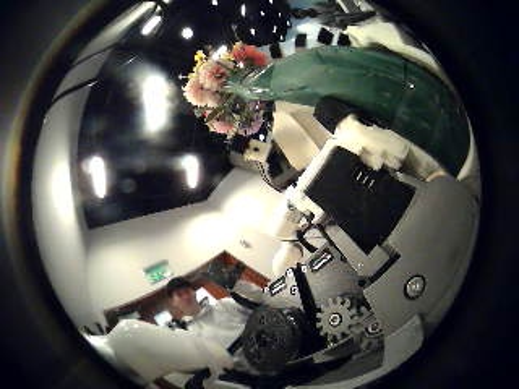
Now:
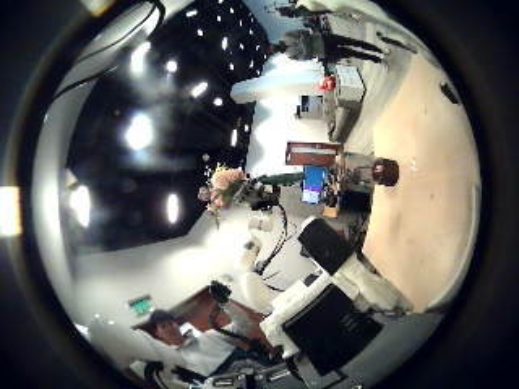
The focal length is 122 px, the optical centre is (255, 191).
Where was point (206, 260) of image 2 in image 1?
[225, 224]
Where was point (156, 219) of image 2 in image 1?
[174, 184]
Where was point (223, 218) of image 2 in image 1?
[243, 183]
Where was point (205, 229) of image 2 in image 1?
[224, 194]
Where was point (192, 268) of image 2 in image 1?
[211, 232]
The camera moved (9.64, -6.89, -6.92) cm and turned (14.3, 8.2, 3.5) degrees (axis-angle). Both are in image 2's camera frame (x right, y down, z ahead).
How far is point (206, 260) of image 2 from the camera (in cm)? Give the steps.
Match in image 1: (225, 224)
Lens distortion: too large to triangulate
Estimated depth ≈ 201.9 cm
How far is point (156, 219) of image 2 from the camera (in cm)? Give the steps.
Match in image 1: (174, 184)
Lens distortion: too large to triangulate
Estimated depth ≈ 231.9 cm
